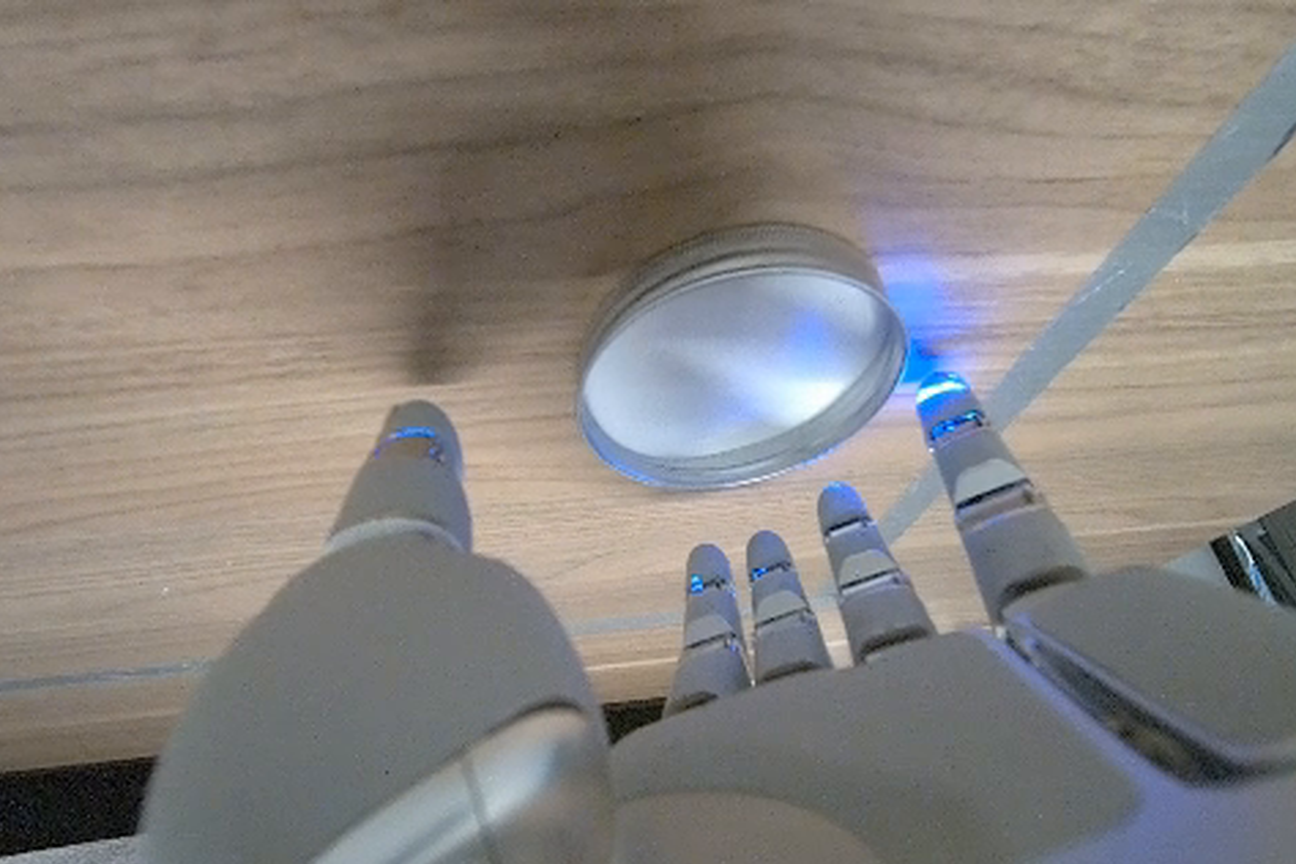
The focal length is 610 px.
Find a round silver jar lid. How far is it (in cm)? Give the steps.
Position in the image: (739, 354)
Endpoints: (579, 426), (884, 291)
Size in pixels = sqrt((884 - 579)**2 + (426 - 291)**2) = 334 px
Actual size ~ 8.2 cm
Depth = focal length * actual size / size in pixels = 610 * 8.2 / 334 = 15.0 cm
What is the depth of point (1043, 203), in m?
0.134
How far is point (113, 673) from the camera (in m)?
0.341
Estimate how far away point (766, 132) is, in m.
0.113
